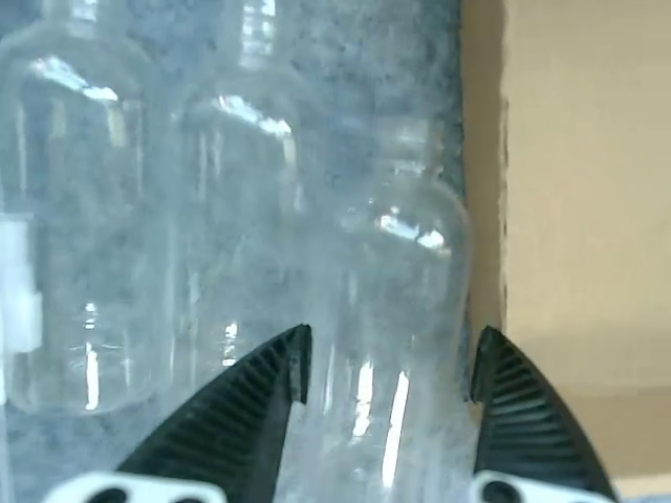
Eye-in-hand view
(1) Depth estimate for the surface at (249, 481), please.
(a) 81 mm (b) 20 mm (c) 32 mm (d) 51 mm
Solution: (a) 81 mm
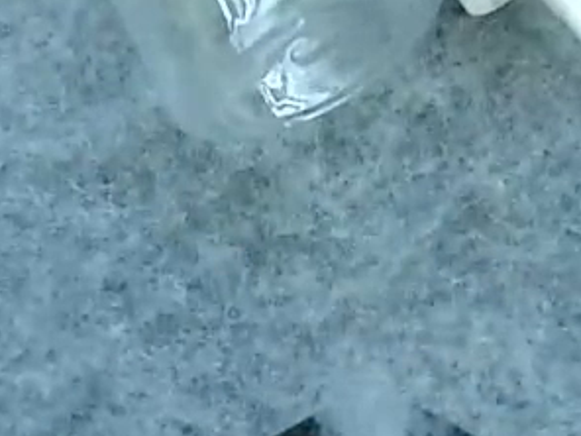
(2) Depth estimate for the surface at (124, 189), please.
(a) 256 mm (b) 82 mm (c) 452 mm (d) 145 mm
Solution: (d) 145 mm
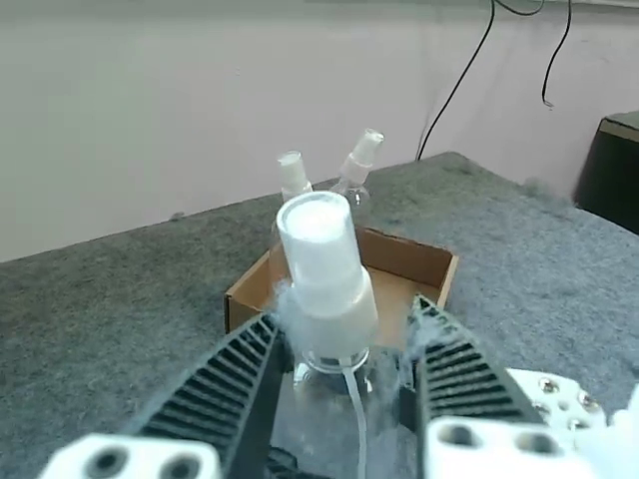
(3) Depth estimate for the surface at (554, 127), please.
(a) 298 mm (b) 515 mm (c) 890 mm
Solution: (c) 890 mm
